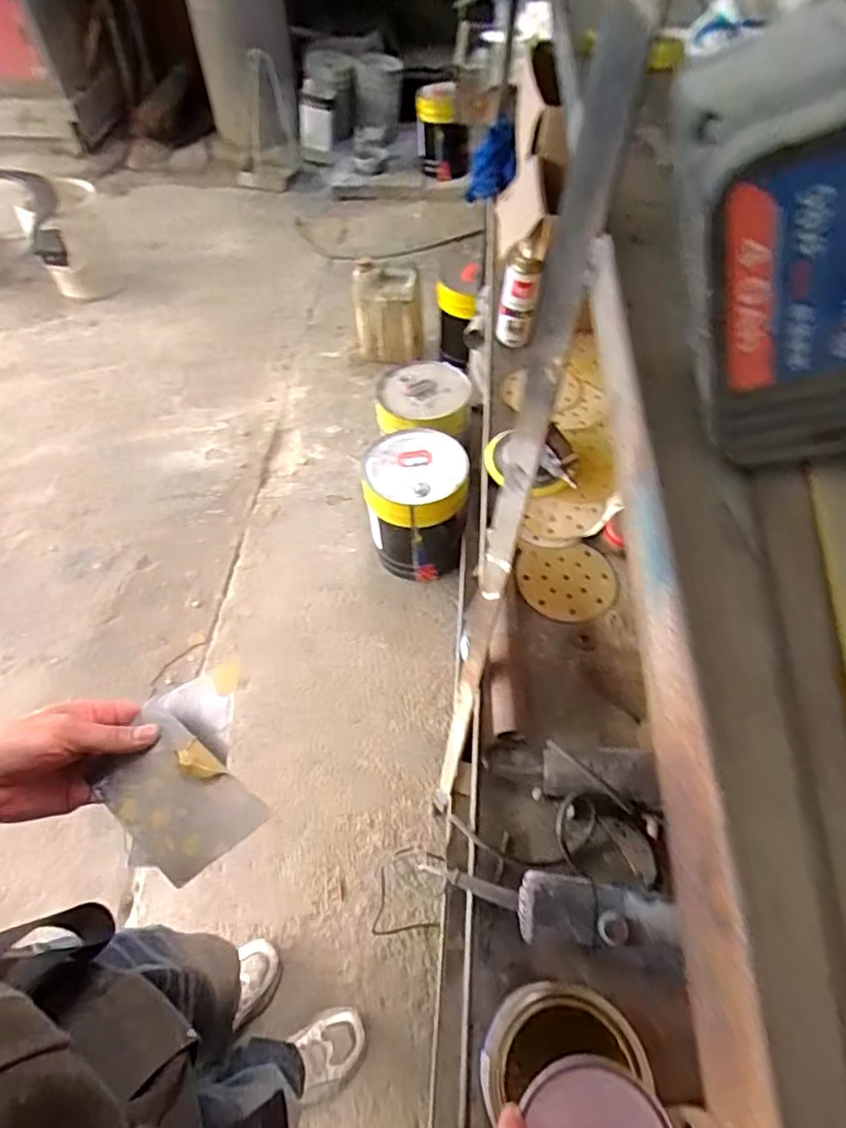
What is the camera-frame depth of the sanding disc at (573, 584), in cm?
86.8
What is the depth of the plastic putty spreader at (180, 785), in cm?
40.5
